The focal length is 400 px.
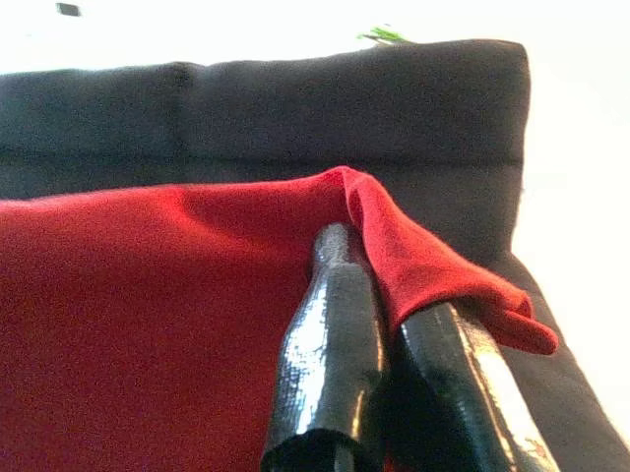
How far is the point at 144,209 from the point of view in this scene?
88 mm

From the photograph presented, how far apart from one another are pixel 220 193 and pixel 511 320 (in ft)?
0.233

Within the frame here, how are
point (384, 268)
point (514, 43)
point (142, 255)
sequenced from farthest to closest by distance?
point (514, 43)
point (142, 255)
point (384, 268)

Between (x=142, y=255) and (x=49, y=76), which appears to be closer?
(x=142, y=255)

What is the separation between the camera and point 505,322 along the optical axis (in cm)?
6.7

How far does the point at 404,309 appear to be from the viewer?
0.060 meters

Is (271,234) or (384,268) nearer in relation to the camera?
(384,268)

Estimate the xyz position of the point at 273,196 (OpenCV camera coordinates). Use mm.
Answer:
(-11, -11, 104)

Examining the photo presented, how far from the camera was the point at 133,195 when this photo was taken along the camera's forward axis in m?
0.088

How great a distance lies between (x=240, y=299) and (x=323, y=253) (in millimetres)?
27

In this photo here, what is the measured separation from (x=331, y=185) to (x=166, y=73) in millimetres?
838

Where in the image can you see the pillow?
(149, 306)

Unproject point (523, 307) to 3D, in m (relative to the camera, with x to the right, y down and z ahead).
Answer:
(0.038, 0.013, 0.071)

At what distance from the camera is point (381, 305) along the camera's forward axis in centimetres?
6.4

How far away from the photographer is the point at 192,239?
0.320ft

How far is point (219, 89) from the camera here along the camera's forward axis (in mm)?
773

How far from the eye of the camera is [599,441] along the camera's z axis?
0.320m

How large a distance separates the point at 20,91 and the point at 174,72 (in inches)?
15.10
